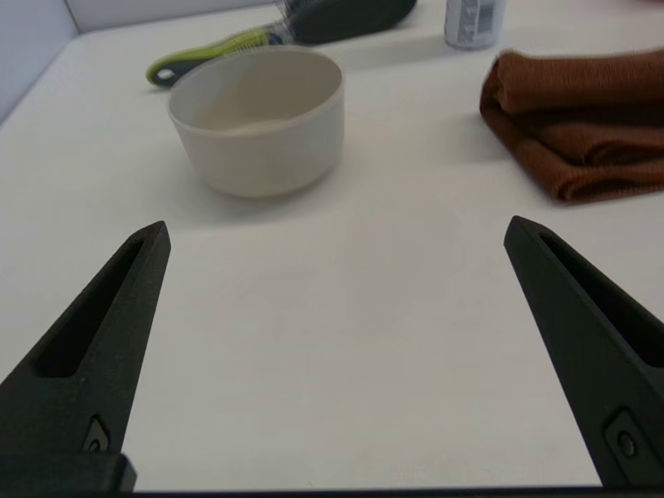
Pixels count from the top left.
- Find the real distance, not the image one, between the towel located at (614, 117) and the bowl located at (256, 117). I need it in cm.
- 24.1 centimeters
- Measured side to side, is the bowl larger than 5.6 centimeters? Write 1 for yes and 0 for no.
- 1
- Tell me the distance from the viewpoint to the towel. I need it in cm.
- 27.1 centimeters
